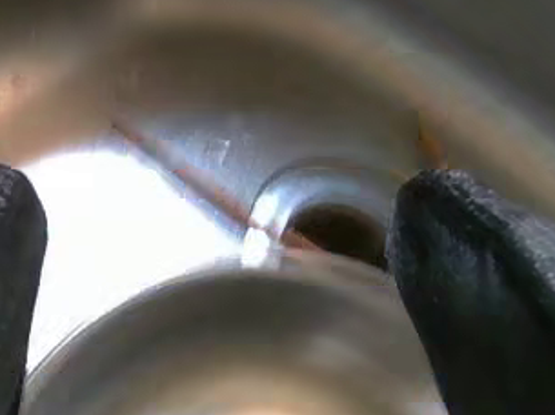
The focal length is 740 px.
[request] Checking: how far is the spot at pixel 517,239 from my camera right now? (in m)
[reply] 0.08 m
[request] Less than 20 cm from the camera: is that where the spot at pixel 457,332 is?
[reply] yes
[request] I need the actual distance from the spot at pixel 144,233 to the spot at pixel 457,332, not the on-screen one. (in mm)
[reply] 244 mm
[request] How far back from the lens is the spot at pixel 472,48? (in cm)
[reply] 39 cm
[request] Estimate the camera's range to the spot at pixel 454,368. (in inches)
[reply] 4 in
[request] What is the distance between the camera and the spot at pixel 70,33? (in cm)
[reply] 34 cm
